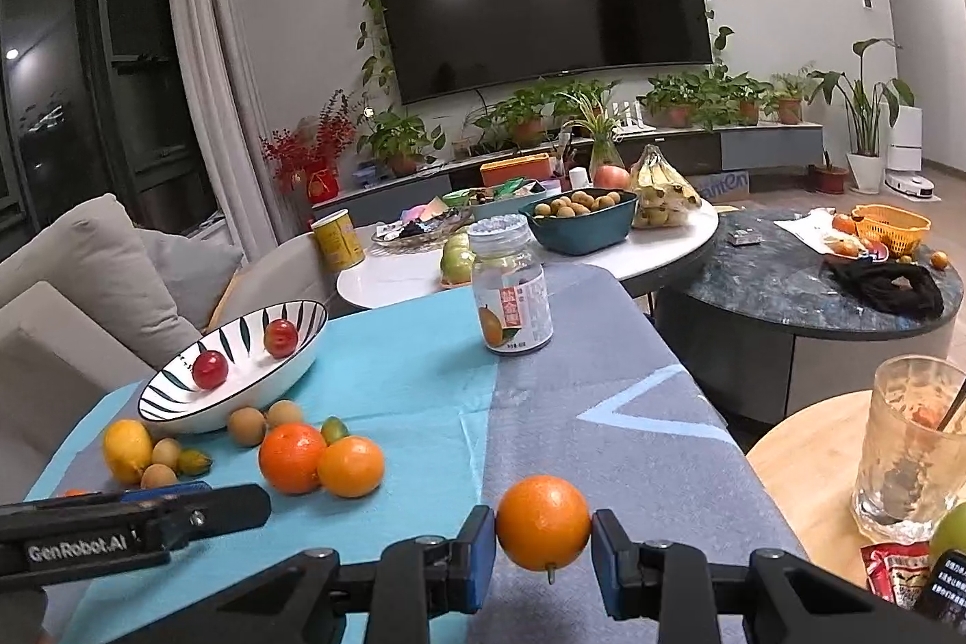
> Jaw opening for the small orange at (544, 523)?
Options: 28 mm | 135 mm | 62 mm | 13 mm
28 mm
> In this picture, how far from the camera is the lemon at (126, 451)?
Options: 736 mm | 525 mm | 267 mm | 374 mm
267 mm
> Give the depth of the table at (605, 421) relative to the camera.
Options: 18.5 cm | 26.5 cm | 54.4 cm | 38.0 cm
26.5 cm
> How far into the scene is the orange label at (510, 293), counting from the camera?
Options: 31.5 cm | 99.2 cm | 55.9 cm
31.5 cm
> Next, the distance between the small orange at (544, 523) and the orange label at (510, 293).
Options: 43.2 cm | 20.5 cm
20.5 cm
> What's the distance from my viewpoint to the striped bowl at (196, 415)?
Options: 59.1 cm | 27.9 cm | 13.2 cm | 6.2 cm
27.9 cm
